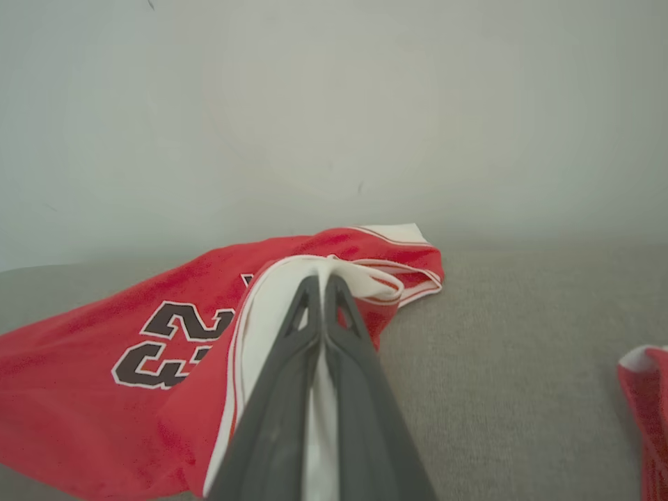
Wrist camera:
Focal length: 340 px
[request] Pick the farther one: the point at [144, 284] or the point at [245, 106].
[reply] the point at [245, 106]
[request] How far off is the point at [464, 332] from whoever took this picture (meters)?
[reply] 0.225 m
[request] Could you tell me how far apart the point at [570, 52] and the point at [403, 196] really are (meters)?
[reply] 0.215 m
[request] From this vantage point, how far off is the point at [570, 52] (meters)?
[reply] 0.292 m
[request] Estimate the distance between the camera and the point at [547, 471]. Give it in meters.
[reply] 0.161 m
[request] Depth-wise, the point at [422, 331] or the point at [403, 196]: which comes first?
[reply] the point at [422, 331]
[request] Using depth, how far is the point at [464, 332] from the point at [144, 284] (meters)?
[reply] 0.273 m
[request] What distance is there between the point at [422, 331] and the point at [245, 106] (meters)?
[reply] 0.312 m
